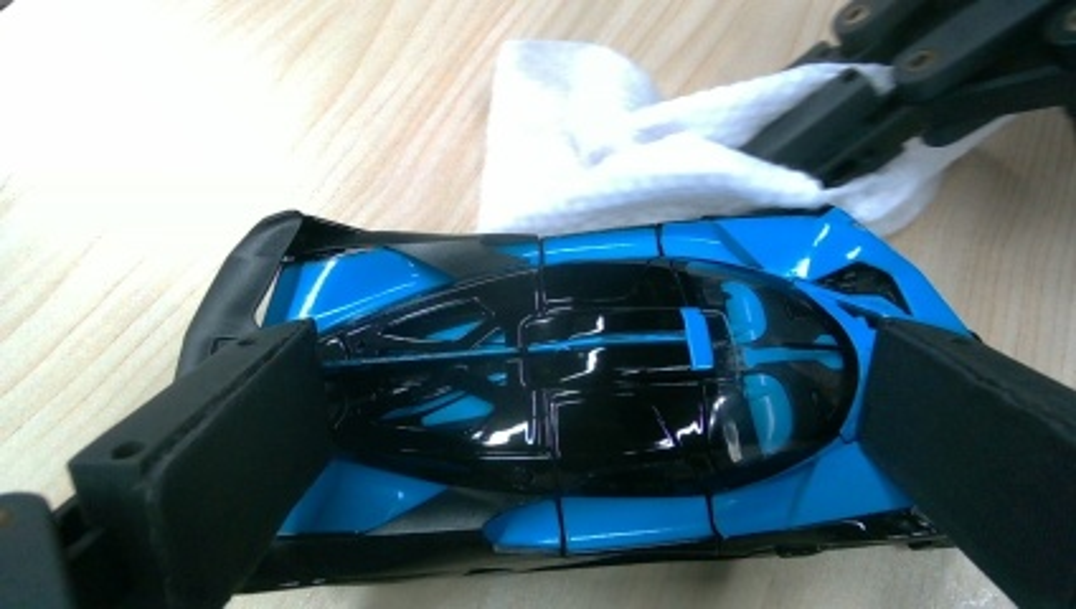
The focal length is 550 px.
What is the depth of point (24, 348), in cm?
13.5
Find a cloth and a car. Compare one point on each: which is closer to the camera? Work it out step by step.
Cloth: pixel (610, 156), depth ~ 12.8 cm
Car: pixel (595, 386), depth ~ 9.1 cm
Comparison: 9.1 < 12.8
Closer: car
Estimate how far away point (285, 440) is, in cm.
7.0
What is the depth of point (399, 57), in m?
0.18
